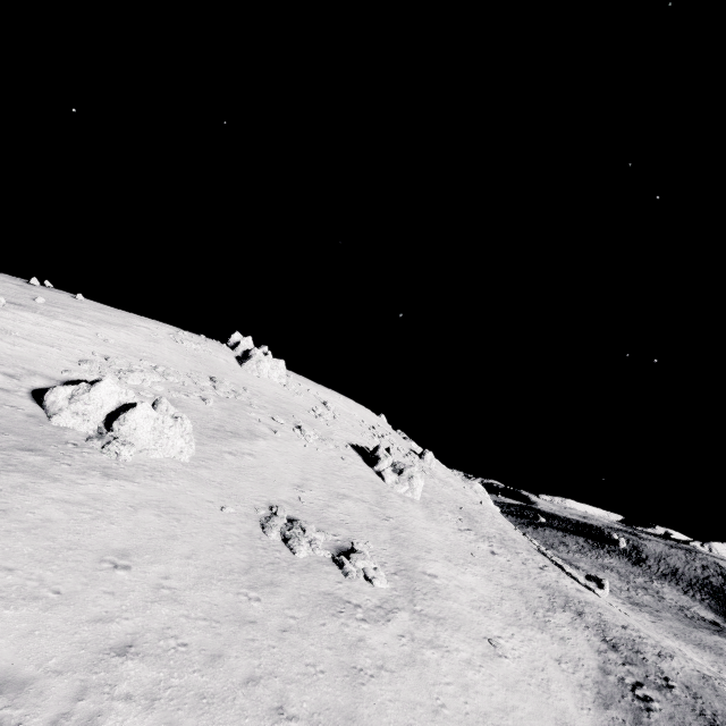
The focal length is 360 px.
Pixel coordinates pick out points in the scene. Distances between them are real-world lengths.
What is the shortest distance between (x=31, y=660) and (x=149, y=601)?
2.96 metres

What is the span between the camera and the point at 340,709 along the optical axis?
1019 centimetres

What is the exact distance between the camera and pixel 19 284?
34875 mm

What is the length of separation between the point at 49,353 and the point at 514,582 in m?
36.4

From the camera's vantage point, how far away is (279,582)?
46.4 ft

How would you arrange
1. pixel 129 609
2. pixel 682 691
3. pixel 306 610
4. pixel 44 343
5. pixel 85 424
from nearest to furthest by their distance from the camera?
pixel 129 609 < pixel 306 610 < pixel 85 424 < pixel 682 691 < pixel 44 343

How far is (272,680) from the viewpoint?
10031mm

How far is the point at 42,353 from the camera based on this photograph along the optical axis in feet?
76.7

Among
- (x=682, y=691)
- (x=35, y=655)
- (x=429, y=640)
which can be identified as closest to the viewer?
(x=35, y=655)

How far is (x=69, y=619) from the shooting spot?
896 centimetres

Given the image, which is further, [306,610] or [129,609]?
[306,610]

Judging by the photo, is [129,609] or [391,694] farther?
[391,694]

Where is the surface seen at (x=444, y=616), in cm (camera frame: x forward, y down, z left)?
(1792, 1252, -400)

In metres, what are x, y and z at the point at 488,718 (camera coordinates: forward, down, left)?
(12.75, 12.49, -4.40)

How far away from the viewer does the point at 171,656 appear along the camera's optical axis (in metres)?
9.29

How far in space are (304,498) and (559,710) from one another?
50.0ft

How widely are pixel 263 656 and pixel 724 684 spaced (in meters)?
30.7

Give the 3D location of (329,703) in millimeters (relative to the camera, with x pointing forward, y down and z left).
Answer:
(10180, 9559, 938)

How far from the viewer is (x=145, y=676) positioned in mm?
8516

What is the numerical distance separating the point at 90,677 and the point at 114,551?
425 cm

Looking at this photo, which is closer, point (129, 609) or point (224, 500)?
point (129, 609)

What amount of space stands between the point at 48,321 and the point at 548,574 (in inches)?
1853

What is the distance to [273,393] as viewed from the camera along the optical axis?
4200 cm
